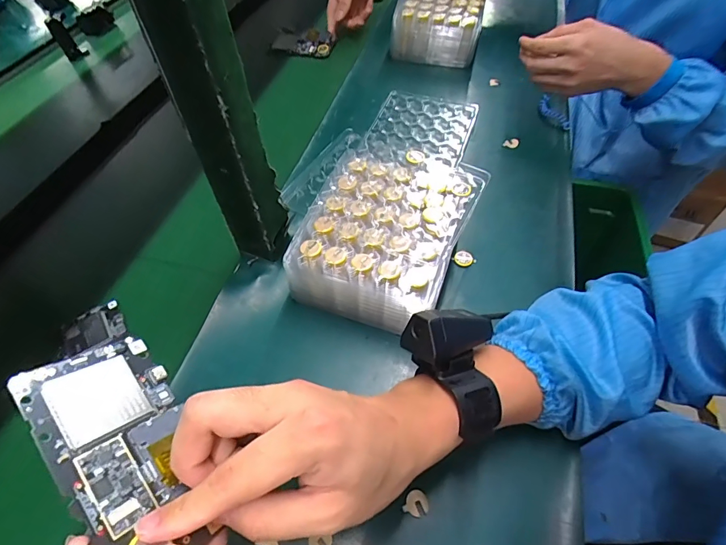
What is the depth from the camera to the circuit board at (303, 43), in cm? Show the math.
Edge pixels: (276, 38), (334, 46)
Physical span across the line of sight ≈ 10.9 cm
Span in pixels = sqrt((334 - 276)^2 + (46 - 38)^2) = 59 px
Focal length ≈ 400 px
Depth = focal length * physical span / span in pixels = 400 * 10.9 / 59 = 73.9 cm
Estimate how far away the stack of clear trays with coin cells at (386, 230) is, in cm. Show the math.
Edge pixels: (428, 159), (359, 322)
Physical span across the line of sight ≈ 18.5 cm
Span in pixels = sqrt((428 - 359)^2 + (322 - 159)^2) = 177 px
Depth = focal length * physical span / span in pixels = 400 * 18.5 / 177 = 41.8 cm
